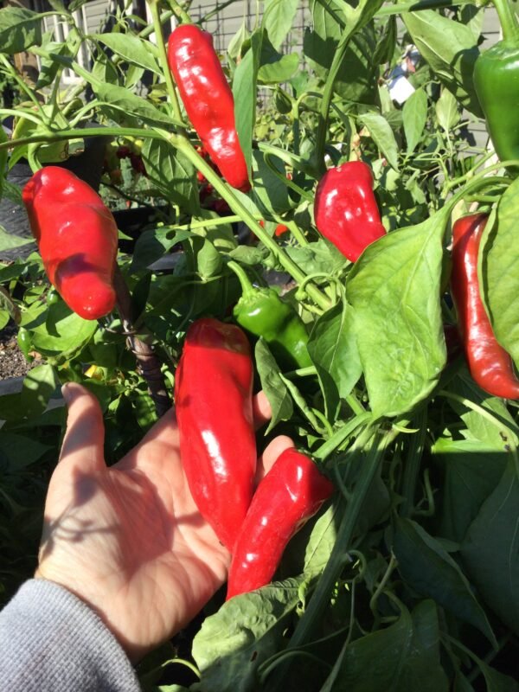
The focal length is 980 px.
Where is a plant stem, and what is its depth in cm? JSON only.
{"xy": [247, 218], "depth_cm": 55.8}
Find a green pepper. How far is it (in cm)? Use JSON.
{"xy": [272, 322], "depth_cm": 61.8}
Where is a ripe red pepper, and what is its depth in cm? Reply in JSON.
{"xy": [216, 423], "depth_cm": 59.2}
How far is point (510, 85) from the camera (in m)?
0.441
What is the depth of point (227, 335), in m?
0.619
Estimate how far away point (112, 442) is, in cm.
70.8
